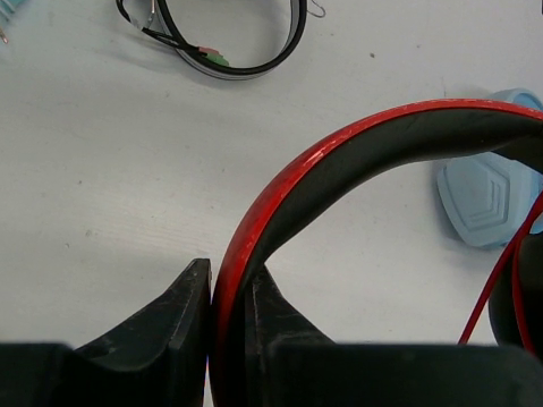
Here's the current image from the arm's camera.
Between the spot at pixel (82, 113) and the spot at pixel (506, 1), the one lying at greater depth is the spot at pixel (506, 1).
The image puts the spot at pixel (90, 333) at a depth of 0.360 m.
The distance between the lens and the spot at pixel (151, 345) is 0.077 m.
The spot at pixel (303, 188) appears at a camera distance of 0.124 m.
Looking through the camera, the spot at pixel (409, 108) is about 0.130 m away.
